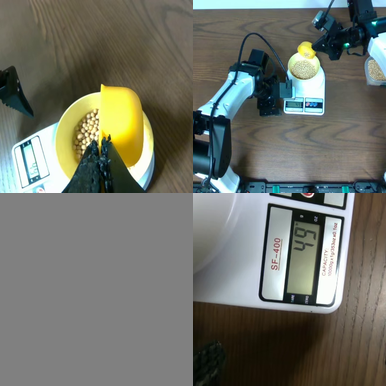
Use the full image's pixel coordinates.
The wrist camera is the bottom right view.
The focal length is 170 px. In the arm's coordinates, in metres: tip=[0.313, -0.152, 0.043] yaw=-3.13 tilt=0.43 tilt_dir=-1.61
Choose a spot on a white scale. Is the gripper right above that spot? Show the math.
White scale: pixel (205, 252)
Going straight down, the gripper lands at: (304, 327)
Offset right in the image ≈ -0.062 m
Offset up in the image ≈ 0.056 m
Image right, in the arm's axes = (cos(yaw), sin(yaw)) = (cos(-3.13), sin(-3.13)) = (-1.000, -0.012)
Image up, in the arm's axes = (-sin(yaw), cos(yaw)) = (0.012, -1.000)
Move = offset right × image right + offset up × image up = -0.062 × (-1.000, -0.012) + 0.056 × (0.012, -1.000) = (0.063, -0.055) m
New position = tip + move = (0.313, -0.152) + (0.063, -0.055) = (0.376, -0.207) m
Distance to move = √(0.063² + (-0.055)²) = 0.084 m
Lined up (within 0.02 m)? 0.084 ≥ 0.02, so no
